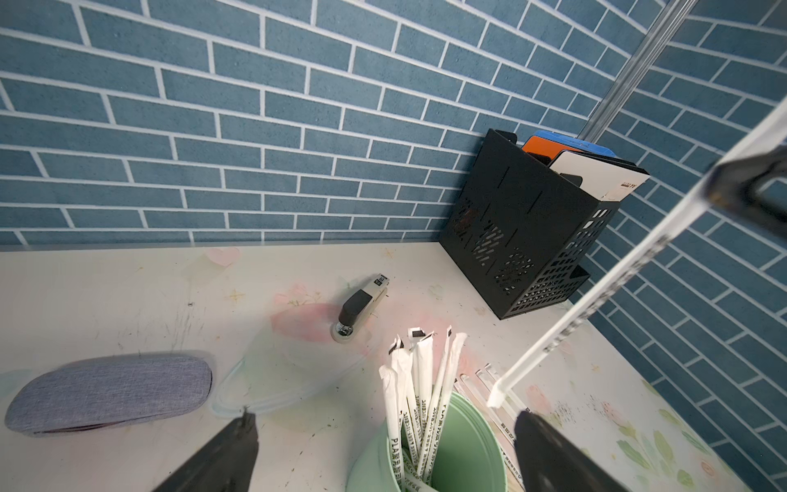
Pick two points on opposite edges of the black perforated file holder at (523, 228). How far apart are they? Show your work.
Physical size ≈ 26.8 cm
Edge pixels: (483, 298), (556, 173)
Apparent size = √((556 − 483)² + (298 − 173)²) = 145 px
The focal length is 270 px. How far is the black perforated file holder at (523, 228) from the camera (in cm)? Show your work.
Depth = focal length × physical size / apparent size = 270 × 26.8 / 145 = 49.9 cm
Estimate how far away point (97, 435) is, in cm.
28.0
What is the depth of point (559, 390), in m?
0.511
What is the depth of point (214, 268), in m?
0.465
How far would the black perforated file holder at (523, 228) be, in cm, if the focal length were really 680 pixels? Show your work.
Depth = focal length × physical size / apparent size = 680 × 26.8 / 145 = 125.7 cm
